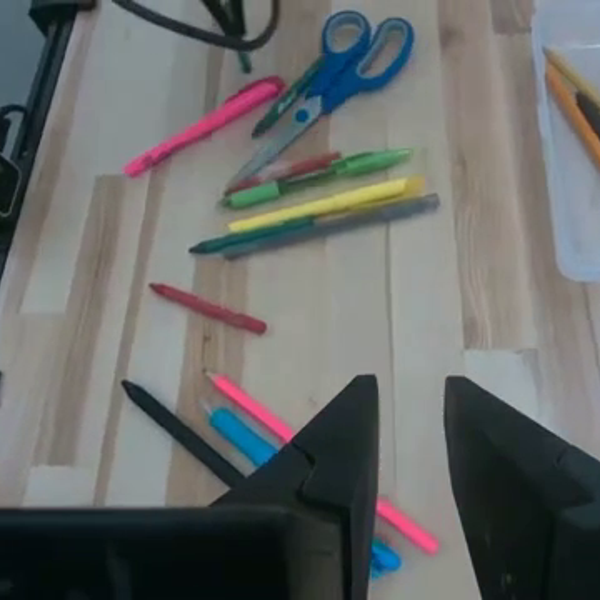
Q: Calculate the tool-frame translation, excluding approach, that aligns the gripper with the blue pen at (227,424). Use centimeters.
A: Move 8.9 cm left and 12.2 cm down.
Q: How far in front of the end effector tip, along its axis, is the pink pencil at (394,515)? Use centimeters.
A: That'd be 13.7 cm.
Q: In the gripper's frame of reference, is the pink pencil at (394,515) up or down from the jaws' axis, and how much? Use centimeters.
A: It's 15.4 cm down.
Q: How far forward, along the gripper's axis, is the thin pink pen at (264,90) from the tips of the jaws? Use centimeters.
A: Around 35.0 cm to go.
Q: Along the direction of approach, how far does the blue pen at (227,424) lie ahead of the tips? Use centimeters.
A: 17.7 cm or so.
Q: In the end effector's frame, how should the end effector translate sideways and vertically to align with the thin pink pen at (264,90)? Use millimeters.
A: Move 85 mm left and 63 mm up.
